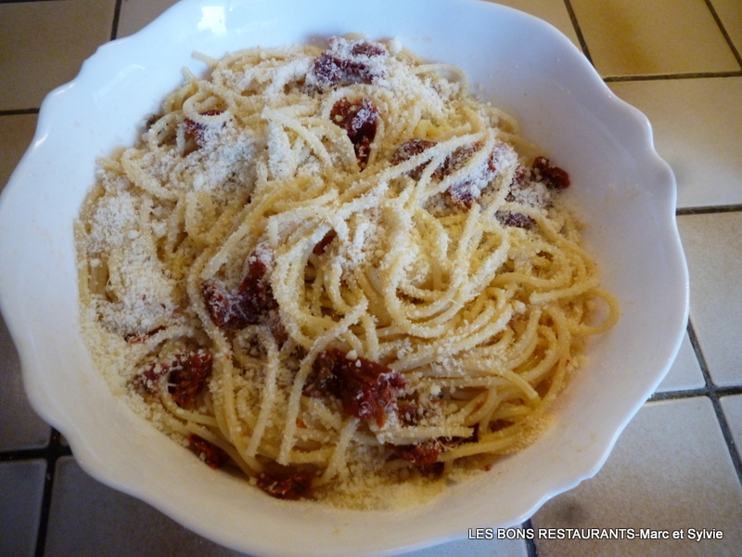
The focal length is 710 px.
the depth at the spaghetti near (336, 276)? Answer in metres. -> Around 0.265 metres
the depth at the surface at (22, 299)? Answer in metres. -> Around 0.245 metres
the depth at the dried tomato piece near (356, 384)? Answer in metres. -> Around 0.246 metres
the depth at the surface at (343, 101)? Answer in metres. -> Around 0.309 metres
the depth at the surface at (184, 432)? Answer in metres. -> Around 0.252 metres
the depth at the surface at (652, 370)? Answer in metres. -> Around 0.239 metres
